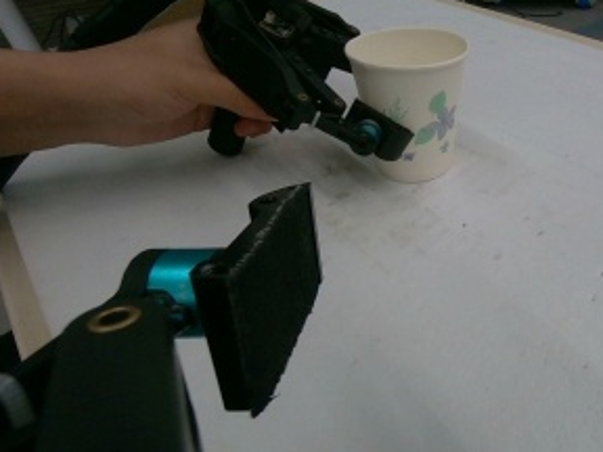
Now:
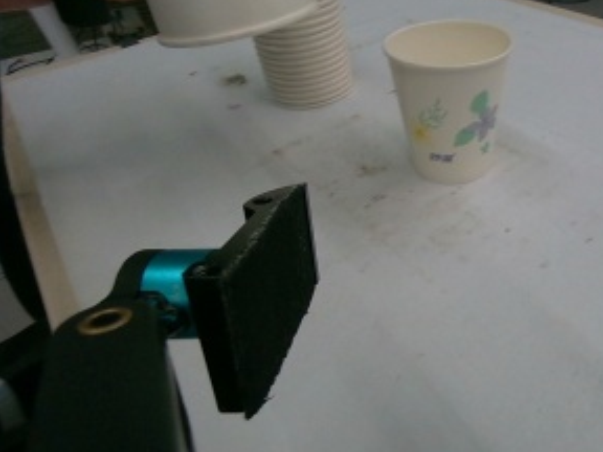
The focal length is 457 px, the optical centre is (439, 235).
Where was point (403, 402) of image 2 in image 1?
[359, 385]
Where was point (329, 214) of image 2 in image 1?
hidden
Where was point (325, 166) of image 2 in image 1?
[291, 166]
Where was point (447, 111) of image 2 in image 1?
[405, 112]
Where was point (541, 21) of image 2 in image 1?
[505, 31]
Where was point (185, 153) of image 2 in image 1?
[151, 154]
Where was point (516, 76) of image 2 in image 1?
[479, 82]
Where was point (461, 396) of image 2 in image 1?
[415, 378]
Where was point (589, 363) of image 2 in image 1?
[537, 345]
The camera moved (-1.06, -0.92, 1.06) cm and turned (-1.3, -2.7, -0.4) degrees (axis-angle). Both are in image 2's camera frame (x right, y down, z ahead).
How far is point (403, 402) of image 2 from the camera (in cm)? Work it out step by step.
In image 1: (359, 385)
Lens distortion: small
Without the rotation = (359, 385) rotated by (1.3, 2.7, 0.4) degrees = (381, 372)
Parallax in y = 372 - 402 = -30 px
Pixels from centre = 372 - 235 = 137 px
Depth = (focal length × move down - pixels from centre × move ahead) / parallax = (457 × (-0.92) - 137 × 1.06) / (-30) = (-420.44 - 145.22) / (-30) = -565.66 / (-30) = 18.9 cm
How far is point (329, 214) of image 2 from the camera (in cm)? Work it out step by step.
In image 1: hidden, so can't triangulate
Estimated depth ≈ 27.3 cm
